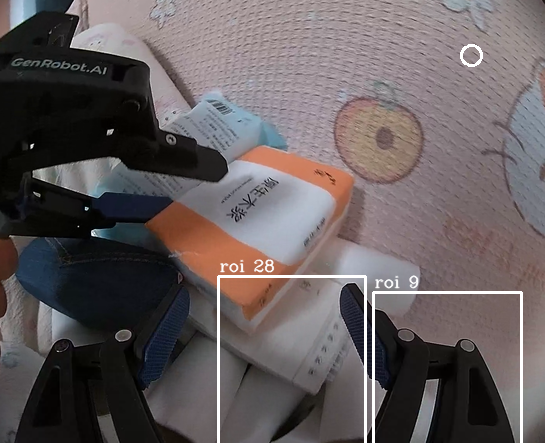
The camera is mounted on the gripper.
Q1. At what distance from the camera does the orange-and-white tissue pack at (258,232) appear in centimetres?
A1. 13.6 centimetres

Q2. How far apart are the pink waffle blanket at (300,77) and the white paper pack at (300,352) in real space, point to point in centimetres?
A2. 20.6 centimetres

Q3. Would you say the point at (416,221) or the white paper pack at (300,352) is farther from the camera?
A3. The point at (416,221)

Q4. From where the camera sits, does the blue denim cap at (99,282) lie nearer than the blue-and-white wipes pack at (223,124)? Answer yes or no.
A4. Yes

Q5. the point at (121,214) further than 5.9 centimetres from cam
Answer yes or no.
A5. Yes

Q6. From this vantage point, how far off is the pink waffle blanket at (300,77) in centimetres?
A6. 16.8 centimetres

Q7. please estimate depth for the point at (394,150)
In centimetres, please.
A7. 16.6 centimetres

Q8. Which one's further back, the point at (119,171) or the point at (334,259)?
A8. The point at (334,259)

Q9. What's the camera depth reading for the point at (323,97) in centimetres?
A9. 16.9 centimetres

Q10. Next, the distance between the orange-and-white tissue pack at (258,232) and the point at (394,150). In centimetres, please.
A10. 12.7 centimetres

